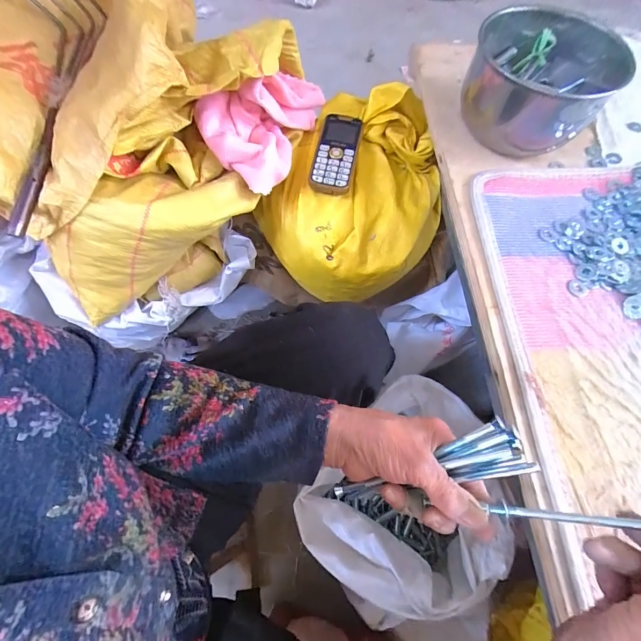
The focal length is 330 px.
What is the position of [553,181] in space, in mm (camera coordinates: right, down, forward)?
(292, -174, 419)

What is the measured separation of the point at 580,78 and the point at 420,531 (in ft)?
2.343

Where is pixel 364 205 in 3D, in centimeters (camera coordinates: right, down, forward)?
(6.4, -16.5, 48.1)

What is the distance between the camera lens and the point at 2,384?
187 mm

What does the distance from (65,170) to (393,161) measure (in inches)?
17.49

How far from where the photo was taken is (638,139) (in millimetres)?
471

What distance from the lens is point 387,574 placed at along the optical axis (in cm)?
39.1

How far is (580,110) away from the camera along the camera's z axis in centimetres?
36.8

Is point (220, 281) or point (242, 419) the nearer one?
point (242, 419)

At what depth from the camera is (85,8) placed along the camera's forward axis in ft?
1.308

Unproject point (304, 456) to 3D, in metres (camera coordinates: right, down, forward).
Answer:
(-0.013, 0.116, 0.285)

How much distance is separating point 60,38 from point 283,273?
0.407 meters

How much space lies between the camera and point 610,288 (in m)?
0.357

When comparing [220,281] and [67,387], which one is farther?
[220,281]

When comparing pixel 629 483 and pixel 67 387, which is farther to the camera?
pixel 629 483

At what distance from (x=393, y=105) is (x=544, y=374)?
44.1 cm

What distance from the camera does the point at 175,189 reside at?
1.419 ft

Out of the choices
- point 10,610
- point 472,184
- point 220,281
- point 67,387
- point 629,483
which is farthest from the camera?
point 220,281

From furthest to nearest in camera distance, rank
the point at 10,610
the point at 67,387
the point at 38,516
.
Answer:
the point at 67,387 → the point at 38,516 → the point at 10,610

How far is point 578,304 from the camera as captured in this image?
348 millimetres

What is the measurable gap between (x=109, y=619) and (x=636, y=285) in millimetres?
527

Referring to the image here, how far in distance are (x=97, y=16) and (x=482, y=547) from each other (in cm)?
78.5

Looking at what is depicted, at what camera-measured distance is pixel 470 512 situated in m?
0.241
